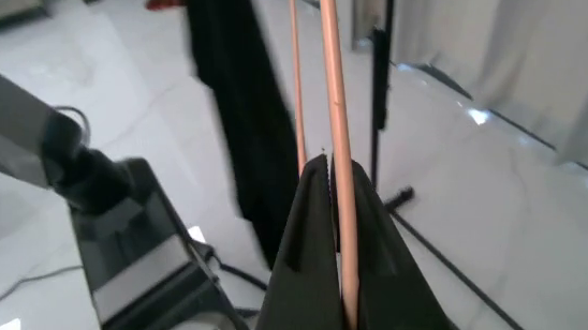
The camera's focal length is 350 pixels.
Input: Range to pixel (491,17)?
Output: 4.4 ft.
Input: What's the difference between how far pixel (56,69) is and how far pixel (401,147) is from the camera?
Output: 3.1 ft.
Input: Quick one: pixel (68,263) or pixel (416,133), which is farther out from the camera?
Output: Pixel (416,133).
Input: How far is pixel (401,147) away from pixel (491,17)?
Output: 2.0 ft.
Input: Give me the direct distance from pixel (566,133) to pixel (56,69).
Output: 9.9 ft.
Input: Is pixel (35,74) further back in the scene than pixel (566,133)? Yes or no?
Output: Yes.
